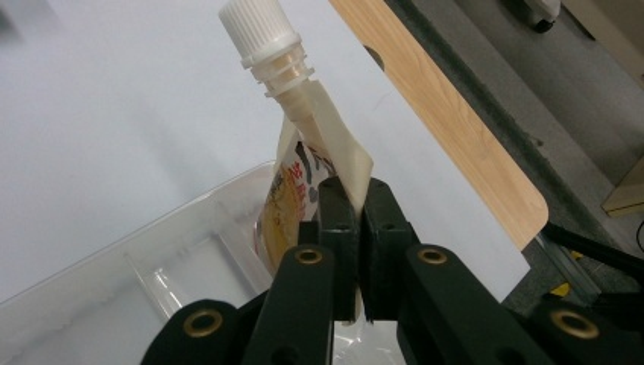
Of the spot at (562, 271) and the spot at (456, 206), the camera is closer to the spot at (456, 206).
The spot at (154, 269) is farther from the camera than the spot at (278, 28) by 0.125 m.
From where the picture was taken, the spot at (629, 263) is about 0.913 m away.
The direct distance between the spot at (456, 206) and the spot at (154, 269) works out to 0.247 m.
Relative to the camera, the spot at (436, 201) sits at a depth of 0.292 m.
The photo places the spot at (29, 93) at a depth of 0.229 m.
